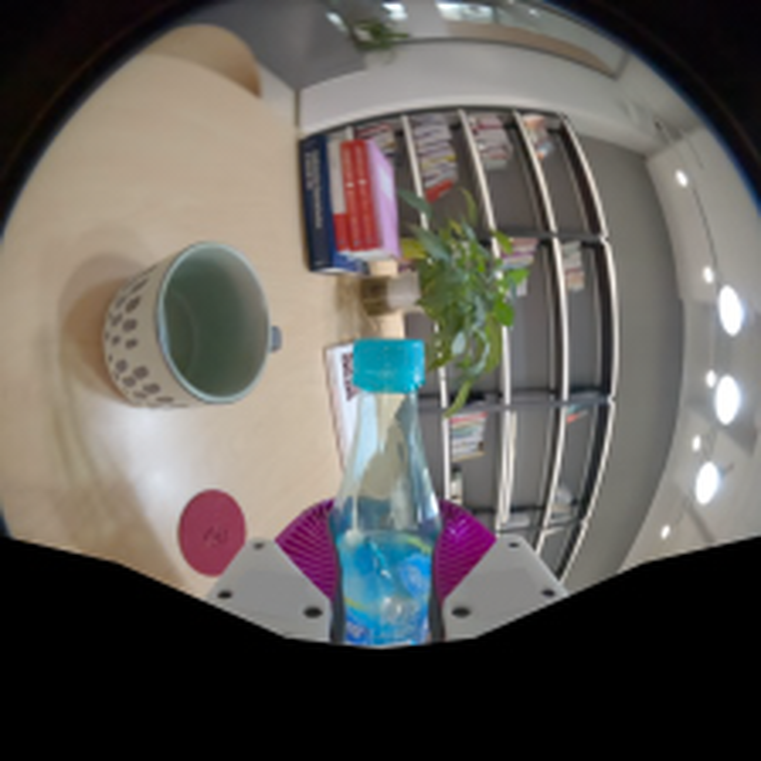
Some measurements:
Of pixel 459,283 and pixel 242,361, pixel 242,361 is lower.
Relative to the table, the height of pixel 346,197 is 71 millimeters.
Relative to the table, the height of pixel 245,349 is 73 millimeters.
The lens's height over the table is 218 millimeters.
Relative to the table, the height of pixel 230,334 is 57 millimeters.
